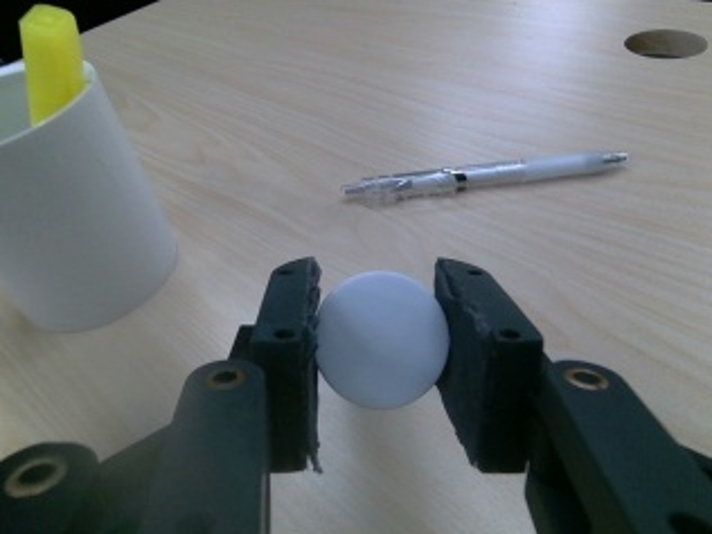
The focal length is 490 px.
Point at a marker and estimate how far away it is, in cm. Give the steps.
Location: (52, 68)
Edges: (26, 66), (81, 59)
Span in the image = √((81 − 26)² + (66 − 59)²) = 55 px
Real span ≈ 1.9 cm
Distance = focal length × real span ÷ span in the image = 490 × 1.9 ÷ 55 = 16.9 cm
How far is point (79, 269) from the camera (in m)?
0.21
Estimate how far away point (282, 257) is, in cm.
24.5
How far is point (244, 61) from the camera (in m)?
0.43
